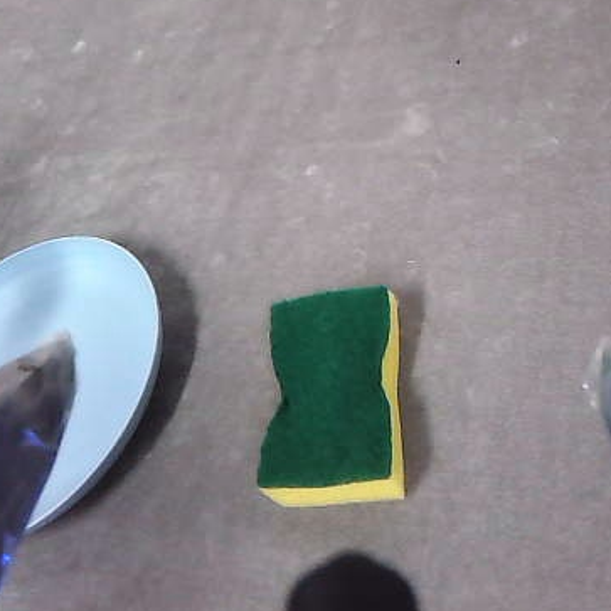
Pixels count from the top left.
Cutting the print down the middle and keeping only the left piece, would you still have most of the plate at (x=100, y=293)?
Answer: yes
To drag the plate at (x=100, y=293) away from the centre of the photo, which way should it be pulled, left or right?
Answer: left
